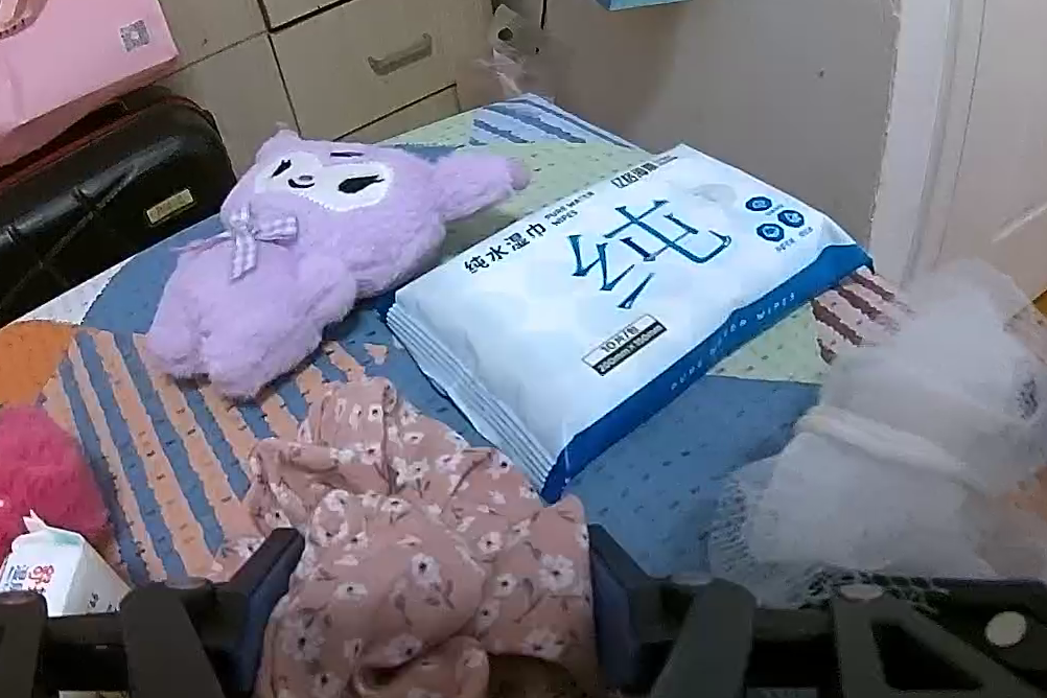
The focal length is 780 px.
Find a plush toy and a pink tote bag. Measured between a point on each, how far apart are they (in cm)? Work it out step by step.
Plush toy: pixel (326, 223), depth ≈ 22.0 cm
Pink tote bag: pixel (1, 20), depth ≈ 60.7 cm
Difference across the image ≈ 47.5 cm
Depth difference = 60.7 - 22.0 = 38.7 cm
Straight-line distance = √(difference across the image² + depth difference²) = √(47.5² + 38.7²) = 61.3 cm
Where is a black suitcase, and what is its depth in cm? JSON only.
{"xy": [24, 232], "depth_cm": 64.4}
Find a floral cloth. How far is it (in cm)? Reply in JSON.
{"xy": [431, 628], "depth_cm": 12.1}
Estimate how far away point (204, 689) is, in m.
0.075
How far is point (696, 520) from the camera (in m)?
0.166
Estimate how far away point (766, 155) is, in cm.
75.2
